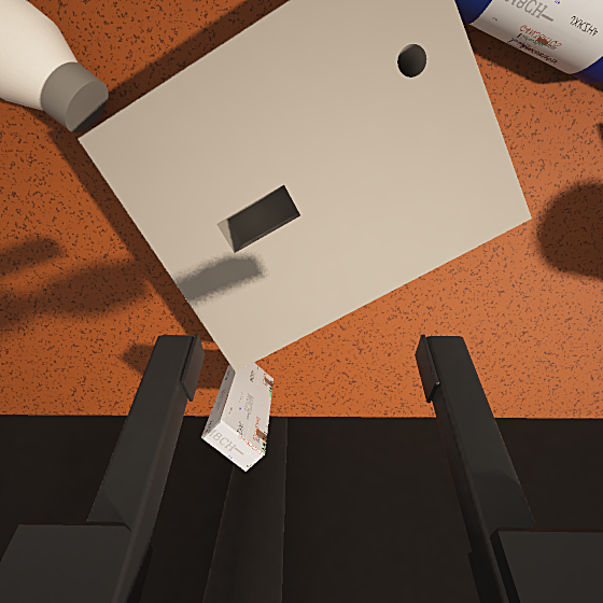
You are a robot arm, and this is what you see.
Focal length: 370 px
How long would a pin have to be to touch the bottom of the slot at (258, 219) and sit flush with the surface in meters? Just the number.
0.033
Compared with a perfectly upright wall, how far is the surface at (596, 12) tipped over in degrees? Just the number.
57
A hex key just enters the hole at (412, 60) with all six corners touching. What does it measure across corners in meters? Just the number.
0.014
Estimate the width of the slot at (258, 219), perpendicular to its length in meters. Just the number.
0.018
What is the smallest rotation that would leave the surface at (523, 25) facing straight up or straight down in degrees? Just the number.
69
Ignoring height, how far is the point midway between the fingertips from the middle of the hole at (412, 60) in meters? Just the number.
0.119
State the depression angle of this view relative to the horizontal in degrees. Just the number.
73
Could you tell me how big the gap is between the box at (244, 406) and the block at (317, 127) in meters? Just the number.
0.005
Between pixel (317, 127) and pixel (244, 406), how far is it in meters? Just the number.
0.151
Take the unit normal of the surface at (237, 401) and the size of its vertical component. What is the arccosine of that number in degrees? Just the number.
90
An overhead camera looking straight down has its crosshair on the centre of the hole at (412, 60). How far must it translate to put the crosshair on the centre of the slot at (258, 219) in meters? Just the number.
0.103
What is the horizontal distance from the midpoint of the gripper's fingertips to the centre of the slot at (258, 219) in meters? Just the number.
0.043
